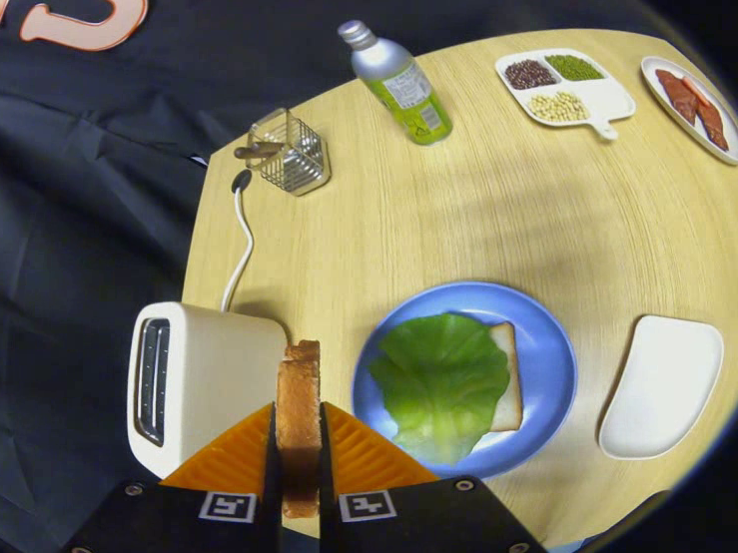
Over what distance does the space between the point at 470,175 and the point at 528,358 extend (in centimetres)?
22.4

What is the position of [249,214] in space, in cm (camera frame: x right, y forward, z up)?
(-20.0, 52.1, 12.3)

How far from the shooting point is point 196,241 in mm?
590

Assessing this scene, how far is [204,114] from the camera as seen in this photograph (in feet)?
2.389

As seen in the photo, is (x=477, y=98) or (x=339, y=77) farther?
(x=339, y=77)

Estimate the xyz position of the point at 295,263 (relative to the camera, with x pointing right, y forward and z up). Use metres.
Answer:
(-0.099, 0.434, 0.021)

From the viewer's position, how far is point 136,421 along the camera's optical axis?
0.264 metres

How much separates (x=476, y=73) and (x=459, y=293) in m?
0.364

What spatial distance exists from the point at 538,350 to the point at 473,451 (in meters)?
0.117

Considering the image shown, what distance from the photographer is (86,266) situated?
0.609 meters

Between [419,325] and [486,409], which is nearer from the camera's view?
[486,409]

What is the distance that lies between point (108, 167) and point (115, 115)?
0.173m

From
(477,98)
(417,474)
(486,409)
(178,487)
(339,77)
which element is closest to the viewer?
(178,487)

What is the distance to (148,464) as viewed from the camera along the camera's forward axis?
0.767 ft

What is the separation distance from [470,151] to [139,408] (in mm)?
511

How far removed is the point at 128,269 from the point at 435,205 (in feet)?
2.682

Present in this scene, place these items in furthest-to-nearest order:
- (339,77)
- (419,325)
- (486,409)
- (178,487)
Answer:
(339,77), (419,325), (486,409), (178,487)

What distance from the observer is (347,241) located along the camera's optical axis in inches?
15.79

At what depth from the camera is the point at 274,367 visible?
350 mm

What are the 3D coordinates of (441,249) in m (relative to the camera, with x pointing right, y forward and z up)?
(0.077, 0.335, 0.032)

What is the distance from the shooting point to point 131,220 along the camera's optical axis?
2.456ft

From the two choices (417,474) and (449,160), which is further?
(449,160)

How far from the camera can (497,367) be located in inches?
9.82
